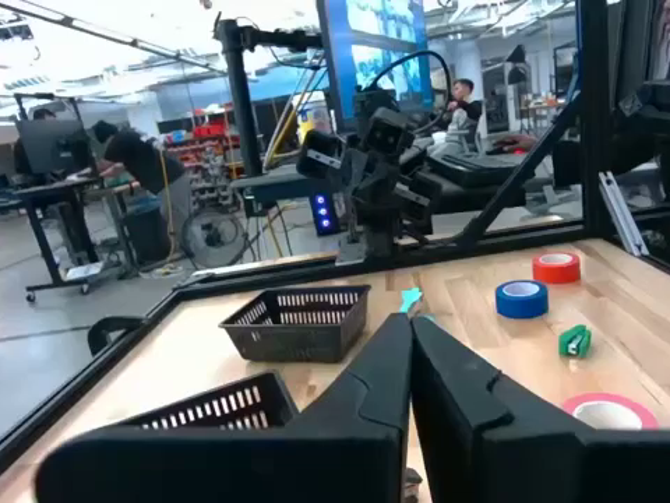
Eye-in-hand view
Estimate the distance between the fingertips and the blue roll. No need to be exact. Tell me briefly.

411 mm away.

